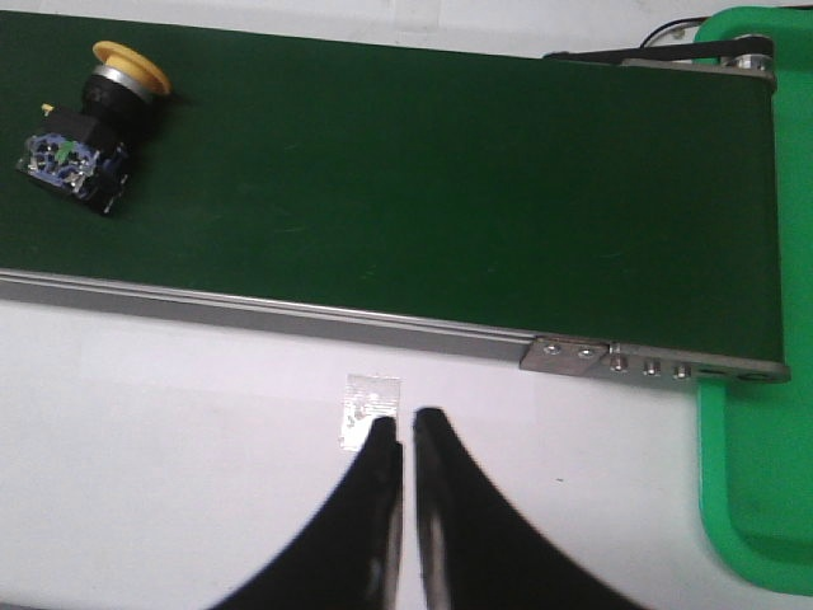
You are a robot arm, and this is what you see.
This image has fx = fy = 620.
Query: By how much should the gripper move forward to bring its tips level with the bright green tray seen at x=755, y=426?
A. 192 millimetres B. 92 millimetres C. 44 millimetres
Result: A
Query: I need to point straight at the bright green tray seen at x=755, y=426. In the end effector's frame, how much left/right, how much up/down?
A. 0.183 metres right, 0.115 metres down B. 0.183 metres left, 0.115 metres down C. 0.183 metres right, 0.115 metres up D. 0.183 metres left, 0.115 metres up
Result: A
